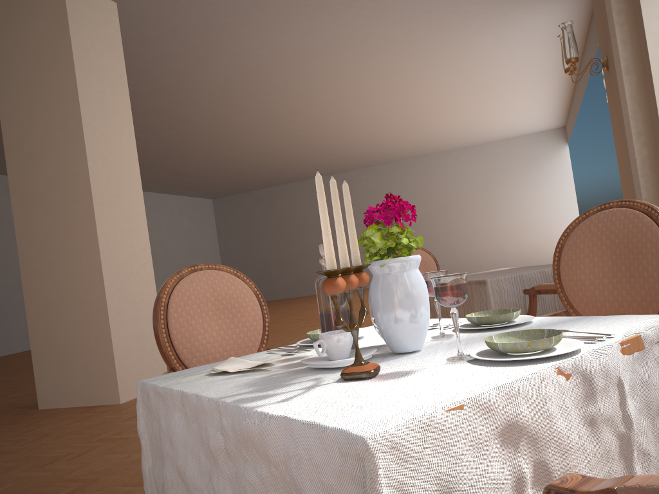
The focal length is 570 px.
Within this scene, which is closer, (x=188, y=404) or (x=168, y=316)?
(x=188, y=404)

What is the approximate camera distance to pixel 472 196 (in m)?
17.9

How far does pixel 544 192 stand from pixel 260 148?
878 centimetres

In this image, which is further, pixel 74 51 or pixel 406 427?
pixel 74 51

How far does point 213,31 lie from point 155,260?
11500mm

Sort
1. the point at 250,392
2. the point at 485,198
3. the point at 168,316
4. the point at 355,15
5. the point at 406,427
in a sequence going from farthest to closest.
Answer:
the point at 485,198 > the point at 355,15 > the point at 168,316 > the point at 250,392 > the point at 406,427

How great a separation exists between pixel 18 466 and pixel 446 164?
16419mm

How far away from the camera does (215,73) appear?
337 inches

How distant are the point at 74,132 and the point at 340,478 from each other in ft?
15.8

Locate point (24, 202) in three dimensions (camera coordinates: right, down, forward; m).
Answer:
(-2.65, -0.45, 4.97)

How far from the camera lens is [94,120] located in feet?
16.0

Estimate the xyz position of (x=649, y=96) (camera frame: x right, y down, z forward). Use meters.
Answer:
(1.95, -0.96, 3.48)

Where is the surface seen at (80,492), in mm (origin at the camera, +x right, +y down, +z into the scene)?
(-1146, 1097, 2624)

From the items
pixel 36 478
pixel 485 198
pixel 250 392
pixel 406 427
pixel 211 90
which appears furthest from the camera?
pixel 485 198

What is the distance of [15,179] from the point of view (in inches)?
197

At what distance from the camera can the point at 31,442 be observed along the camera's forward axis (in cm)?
376

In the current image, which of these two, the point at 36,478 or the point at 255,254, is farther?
the point at 255,254

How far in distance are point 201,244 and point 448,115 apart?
10278 millimetres

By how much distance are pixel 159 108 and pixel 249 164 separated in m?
6.02

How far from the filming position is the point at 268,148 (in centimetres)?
1417

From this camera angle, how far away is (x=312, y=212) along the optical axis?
19.8 meters

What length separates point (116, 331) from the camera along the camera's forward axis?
4747 mm

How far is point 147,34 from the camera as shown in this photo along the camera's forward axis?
6.97 m
